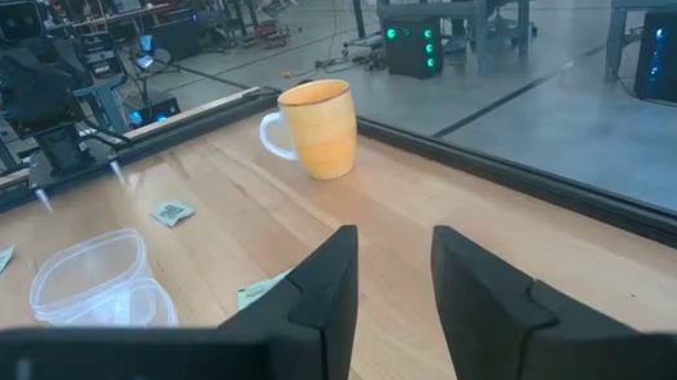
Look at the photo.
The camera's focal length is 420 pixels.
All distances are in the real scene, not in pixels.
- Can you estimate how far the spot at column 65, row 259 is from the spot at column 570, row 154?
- 2575 millimetres
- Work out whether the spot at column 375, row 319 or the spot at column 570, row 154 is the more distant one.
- the spot at column 570, row 154
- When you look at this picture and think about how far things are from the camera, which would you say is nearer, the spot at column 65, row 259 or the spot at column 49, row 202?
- the spot at column 65, row 259
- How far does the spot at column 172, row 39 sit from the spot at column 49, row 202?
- 4359 millimetres
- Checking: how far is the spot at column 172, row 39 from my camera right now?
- 4441 millimetres
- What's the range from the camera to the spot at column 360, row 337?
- 298 millimetres
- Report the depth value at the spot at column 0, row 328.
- 394 millimetres
